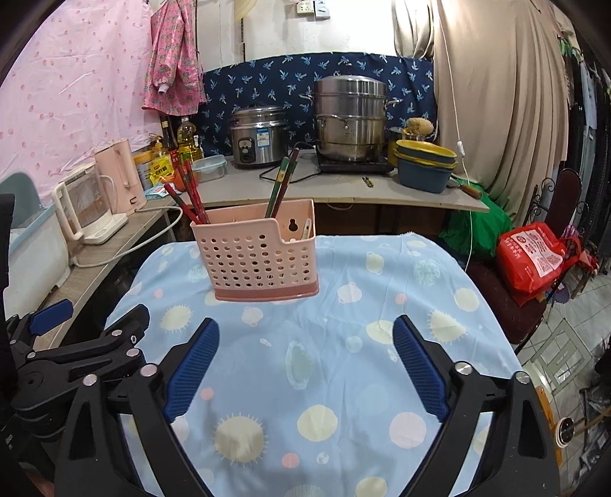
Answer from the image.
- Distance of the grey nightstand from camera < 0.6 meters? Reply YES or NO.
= not in the image
- From the camera, how far is the rice cooker (metres)? Number only.
= 0.827
